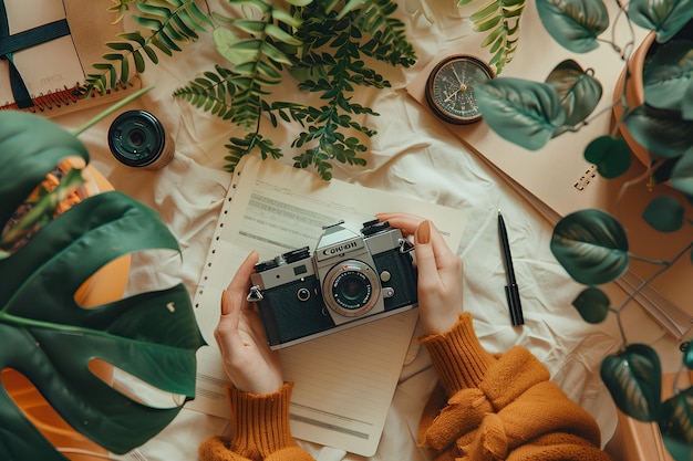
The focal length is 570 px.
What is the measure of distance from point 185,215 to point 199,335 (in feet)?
1.41

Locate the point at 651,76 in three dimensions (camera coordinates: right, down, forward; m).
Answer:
(0.25, -0.13, 0.47)

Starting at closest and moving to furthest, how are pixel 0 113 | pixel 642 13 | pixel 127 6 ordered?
pixel 0 113 < pixel 642 13 < pixel 127 6

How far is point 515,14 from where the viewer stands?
0.70 m

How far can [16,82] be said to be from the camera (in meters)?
0.82

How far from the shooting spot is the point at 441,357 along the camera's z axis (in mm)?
778

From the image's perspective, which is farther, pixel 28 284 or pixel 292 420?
pixel 292 420

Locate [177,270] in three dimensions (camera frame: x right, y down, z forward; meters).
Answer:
(-0.25, 0.06, 0.83)

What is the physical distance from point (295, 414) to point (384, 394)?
13cm

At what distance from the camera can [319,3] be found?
71 centimetres

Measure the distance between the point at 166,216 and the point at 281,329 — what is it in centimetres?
25

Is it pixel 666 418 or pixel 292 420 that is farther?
pixel 292 420

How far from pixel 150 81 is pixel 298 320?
410 mm

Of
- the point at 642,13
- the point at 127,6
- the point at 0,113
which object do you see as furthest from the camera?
the point at 127,6

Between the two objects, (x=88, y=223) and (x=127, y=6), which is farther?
(x=127, y=6)

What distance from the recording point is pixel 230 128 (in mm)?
843

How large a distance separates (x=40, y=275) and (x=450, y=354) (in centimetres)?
54

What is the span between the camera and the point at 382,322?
829 millimetres

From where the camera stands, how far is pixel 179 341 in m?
0.42

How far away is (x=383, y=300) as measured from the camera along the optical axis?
769mm

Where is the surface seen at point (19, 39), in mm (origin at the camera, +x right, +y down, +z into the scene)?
(-468, -274, 814)

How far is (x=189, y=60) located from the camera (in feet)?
2.73

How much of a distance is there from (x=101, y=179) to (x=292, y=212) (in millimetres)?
303
